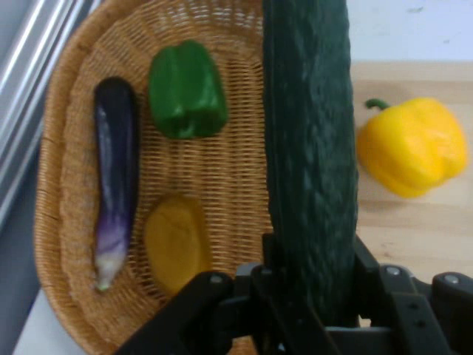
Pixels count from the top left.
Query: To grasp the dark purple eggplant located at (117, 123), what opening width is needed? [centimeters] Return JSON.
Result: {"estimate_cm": 3.4}
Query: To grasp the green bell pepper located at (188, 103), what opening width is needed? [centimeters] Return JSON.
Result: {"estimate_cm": 6.6}
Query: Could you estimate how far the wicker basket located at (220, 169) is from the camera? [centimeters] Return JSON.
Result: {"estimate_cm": 42.8}
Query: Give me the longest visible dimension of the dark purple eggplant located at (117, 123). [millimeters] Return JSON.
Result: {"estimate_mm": 181}
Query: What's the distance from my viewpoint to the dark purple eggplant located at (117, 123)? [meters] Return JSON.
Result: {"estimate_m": 0.411}
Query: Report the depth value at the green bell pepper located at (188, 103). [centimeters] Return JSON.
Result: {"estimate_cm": 39.9}
